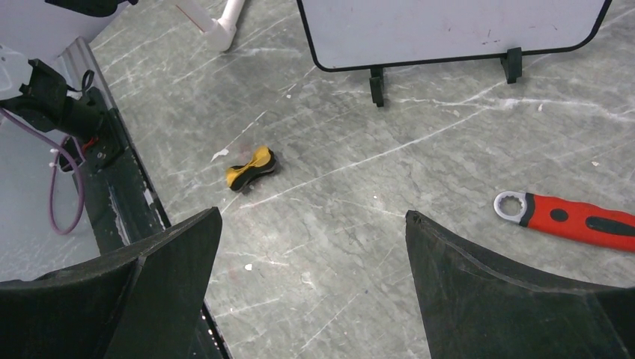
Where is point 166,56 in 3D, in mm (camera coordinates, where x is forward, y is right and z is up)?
(609, -296, 229)

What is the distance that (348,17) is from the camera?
357mm

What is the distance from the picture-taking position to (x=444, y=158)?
36.8 centimetres

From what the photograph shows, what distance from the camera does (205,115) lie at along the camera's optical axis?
1.713 ft

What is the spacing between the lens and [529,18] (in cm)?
33.7

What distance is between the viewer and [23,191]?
2.070ft

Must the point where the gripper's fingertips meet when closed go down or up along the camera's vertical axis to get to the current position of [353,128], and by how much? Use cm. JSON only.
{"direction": "up", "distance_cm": 8.3}

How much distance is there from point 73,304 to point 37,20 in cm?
90.7

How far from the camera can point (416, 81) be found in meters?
0.409

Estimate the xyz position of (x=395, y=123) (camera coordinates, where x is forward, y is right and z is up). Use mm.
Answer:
(401, 89, 67)

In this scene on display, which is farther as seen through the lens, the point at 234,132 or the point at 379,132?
the point at 234,132

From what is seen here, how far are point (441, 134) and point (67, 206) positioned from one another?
2.060ft

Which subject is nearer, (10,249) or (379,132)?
(379,132)

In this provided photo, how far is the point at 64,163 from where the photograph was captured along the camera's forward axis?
607mm

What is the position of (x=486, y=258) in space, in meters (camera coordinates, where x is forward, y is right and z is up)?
(0.089, 0.045, -0.022)

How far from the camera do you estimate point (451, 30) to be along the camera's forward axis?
35.2 centimetres

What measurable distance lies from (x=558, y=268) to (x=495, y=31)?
0.249 metres

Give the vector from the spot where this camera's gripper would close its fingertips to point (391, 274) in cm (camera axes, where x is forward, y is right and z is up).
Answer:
(20.0, 7.9, -8.5)

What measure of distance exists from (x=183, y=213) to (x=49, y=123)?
277mm

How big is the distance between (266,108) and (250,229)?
0.179 m

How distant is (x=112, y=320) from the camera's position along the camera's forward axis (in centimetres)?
7.5

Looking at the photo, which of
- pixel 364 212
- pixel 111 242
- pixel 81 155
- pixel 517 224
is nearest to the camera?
pixel 517 224

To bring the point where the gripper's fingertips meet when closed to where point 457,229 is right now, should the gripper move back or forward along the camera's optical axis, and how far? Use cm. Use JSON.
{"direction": "forward", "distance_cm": 19.1}

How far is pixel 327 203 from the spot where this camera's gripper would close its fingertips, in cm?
25.2

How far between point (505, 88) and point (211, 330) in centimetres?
45.4

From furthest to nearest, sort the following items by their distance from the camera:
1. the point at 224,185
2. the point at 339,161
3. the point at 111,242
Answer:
the point at 111,242 > the point at 224,185 > the point at 339,161

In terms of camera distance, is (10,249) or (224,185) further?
(10,249)
